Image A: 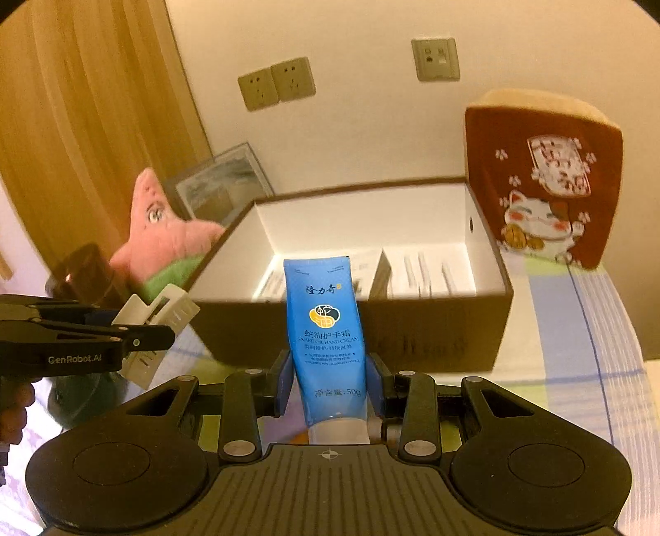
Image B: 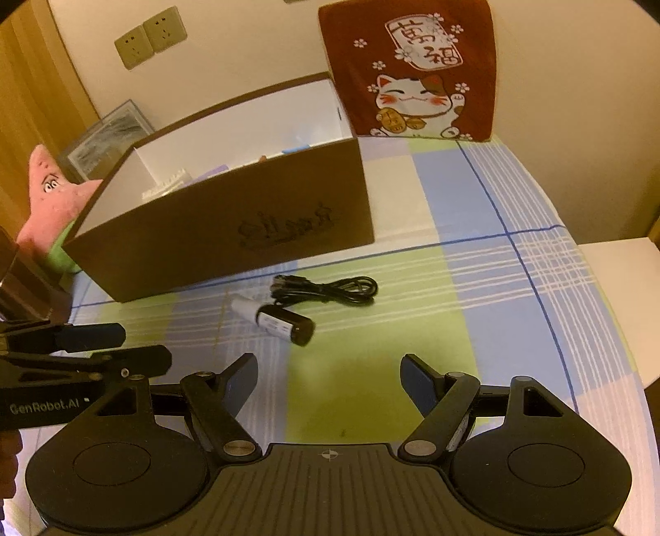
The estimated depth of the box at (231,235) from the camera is 0.28 m.
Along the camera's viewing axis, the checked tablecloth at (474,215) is 0.30 m out.
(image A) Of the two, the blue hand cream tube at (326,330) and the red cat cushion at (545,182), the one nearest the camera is the blue hand cream tube.
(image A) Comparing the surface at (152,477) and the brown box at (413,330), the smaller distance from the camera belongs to the surface at (152,477).
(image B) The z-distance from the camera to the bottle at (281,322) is 0.25 m.
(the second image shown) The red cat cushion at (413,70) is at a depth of 0.33 m.
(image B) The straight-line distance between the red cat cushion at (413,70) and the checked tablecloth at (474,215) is 0.22 m.
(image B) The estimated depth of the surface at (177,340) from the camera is 0.29 m.
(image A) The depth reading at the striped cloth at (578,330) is 0.29 m.
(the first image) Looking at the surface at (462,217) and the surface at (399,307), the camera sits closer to the surface at (399,307).
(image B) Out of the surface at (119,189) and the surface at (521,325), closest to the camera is the surface at (521,325).
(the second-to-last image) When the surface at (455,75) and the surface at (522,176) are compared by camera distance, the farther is the surface at (455,75).
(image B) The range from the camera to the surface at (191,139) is 0.42 m.
